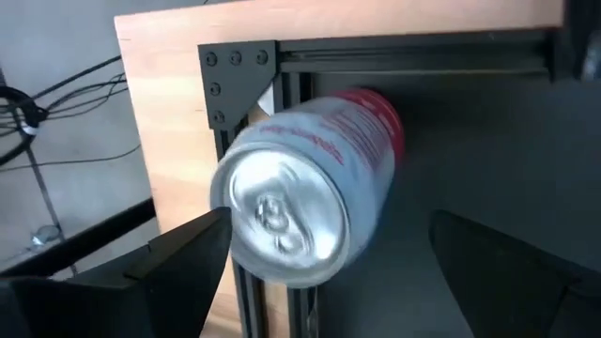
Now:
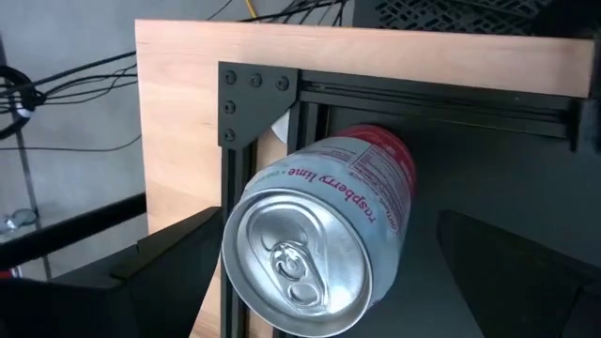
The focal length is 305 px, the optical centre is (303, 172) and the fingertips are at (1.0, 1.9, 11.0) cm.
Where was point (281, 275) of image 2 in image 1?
[268, 229]
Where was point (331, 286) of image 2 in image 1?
[314, 233]
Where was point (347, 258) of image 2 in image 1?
[323, 203]
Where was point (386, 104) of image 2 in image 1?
[366, 63]
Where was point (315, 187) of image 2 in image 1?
[285, 138]
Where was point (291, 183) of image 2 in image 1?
[263, 138]
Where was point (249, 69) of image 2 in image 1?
[228, 48]
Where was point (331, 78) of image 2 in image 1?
[309, 45]
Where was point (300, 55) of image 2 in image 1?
[276, 27]
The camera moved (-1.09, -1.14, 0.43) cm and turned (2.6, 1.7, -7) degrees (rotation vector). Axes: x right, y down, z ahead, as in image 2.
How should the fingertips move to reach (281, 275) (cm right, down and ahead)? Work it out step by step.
Match in image 1: (268, 229)
Lens distortion: small
Corrected for the turn = (268, 229) rotated by (-2.6, -1.7, 7) degrees = (251, 238)
Parallax in y = 238 - 275 = -37 px
Pixels from centre = 238 - 172 = 66 px
Depth = (focal length × move down - pixels from centre × move ahead) / parallax = (305 × (-1.14) - 66 × 0.43) / (-37) = (-347.7 - 28.38) / (-37) = -376.08 / (-37) = 10.2 cm
Right of the camera = (x - centre x) × depth / focal length = (281 - 303) × 10.2 / 305 = -0.7 cm
Down from the camera = (y - centre y) × depth / focal length = (275 - 172) × 10.2 / 305 = 3.4 cm
From the fingertips = (right, down, depth) - fingertips = (-0.7, 3.4, 10.2) - (1.0, 1.9, 11.0) = (-1.7, 1.5, -0.8) cm
Between the fingers? maybe
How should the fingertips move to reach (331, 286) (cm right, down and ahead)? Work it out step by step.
Match in image 1: (314, 233)
Lens distortion: small
Corrected for the turn = (314, 233) rotated by (-2.6, -1.7, 7) degrees = (297, 248)
Parallax in y = 248 - 286 = -38 px
Pixels from centre = 248 - 172 = 76 px
Depth = (focal length × move down - pixels from centre × move ahead) / parallax = (305 × (-1.14) - 76 × 0.43) / (-38) = (-347.7 - 32.68) / (-38) = -380.38 / (-38) = 10.0 cm
Right of the camera = (x - centre x) × depth / focal length = (331 - 303) × 10.0 / 305 = 0.9 cm
Down from the camera = (y - centre y) × depth / focal length = (286 - 172) × 10.0 / 305 = 3.7 cm
From the fingertips = (right, down, depth) - fingertips = (0.9, 3.7, 10.0) - (1.0, 1.9, 11.0) = (-0.1, 1.8, -1.0) cm
Between the fingers? maybe
